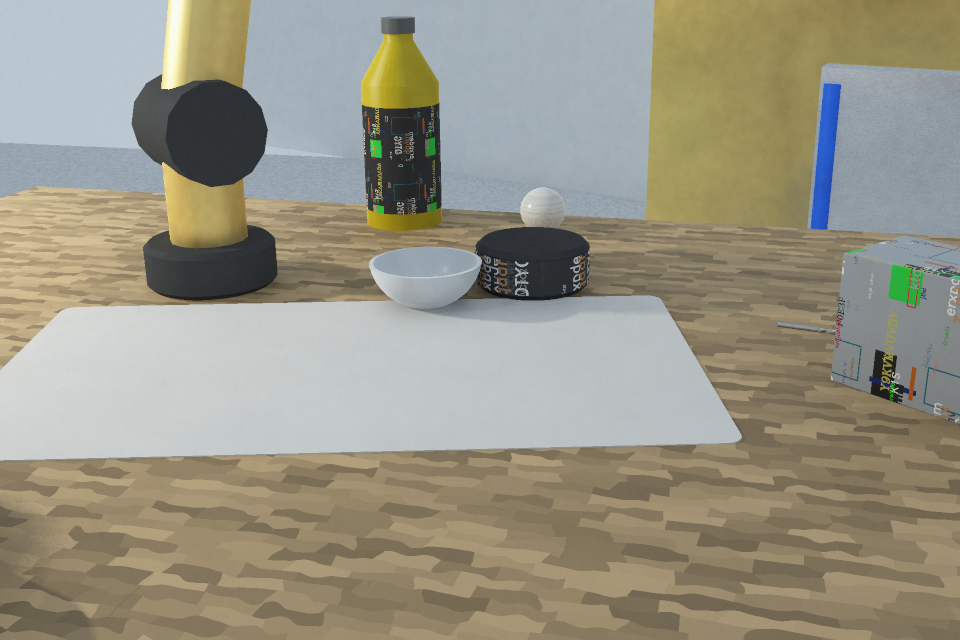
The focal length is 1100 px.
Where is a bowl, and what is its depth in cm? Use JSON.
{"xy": [425, 266], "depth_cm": 82.1}
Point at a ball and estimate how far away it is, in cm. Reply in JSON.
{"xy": [542, 208], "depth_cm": 95.2}
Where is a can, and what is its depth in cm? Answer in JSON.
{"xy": [533, 263], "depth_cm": 78.0}
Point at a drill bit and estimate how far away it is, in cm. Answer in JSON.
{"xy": [805, 328], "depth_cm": 72.8}
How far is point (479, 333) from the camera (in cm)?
73.0
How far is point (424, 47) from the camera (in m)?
5.04
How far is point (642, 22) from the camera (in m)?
4.35
